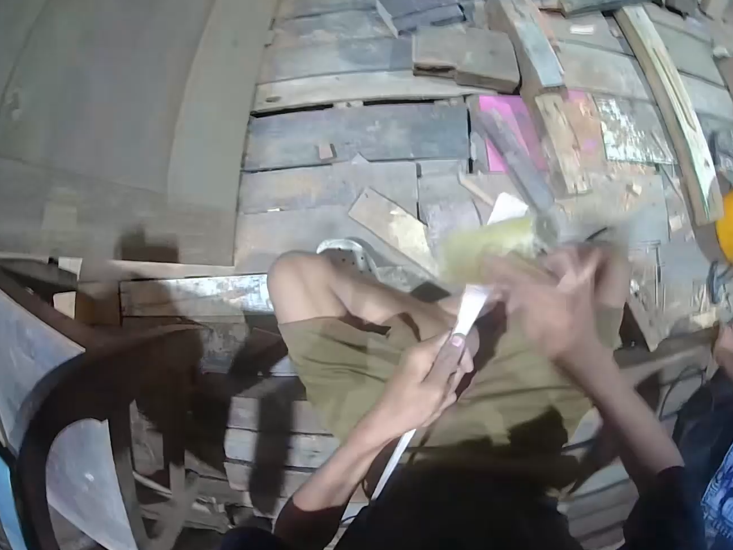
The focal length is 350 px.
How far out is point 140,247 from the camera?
512 millimetres

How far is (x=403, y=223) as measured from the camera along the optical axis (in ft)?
2.272

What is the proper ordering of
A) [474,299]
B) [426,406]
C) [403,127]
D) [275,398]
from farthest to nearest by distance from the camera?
[403,127]
[275,398]
[474,299]
[426,406]

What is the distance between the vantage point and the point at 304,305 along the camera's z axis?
495 millimetres

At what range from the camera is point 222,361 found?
0.732m

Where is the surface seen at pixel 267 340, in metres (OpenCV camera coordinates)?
(-0.217, 0.142, 0.726)

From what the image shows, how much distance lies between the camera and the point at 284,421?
603mm

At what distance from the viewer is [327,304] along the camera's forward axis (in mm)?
501

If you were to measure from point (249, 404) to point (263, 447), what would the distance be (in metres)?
0.097

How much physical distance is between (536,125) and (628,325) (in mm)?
515

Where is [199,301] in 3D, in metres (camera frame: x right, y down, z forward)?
(-0.385, 0.064, 0.733)

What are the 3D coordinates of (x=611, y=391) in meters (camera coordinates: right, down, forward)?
(0.251, 0.128, 0.284)

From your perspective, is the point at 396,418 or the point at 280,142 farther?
the point at 280,142

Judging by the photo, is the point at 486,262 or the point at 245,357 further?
the point at 245,357

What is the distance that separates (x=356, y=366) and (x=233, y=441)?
0.368 metres

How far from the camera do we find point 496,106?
2.196 feet

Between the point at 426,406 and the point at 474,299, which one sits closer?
the point at 426,406

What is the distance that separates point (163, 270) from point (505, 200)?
2.427 feet

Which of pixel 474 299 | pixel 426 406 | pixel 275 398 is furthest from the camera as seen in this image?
pixel 275 398

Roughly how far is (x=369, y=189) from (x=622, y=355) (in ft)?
2.180

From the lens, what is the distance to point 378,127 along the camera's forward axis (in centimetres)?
70.2

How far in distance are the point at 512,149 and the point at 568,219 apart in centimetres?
19.7

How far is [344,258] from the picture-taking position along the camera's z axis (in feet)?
2.110
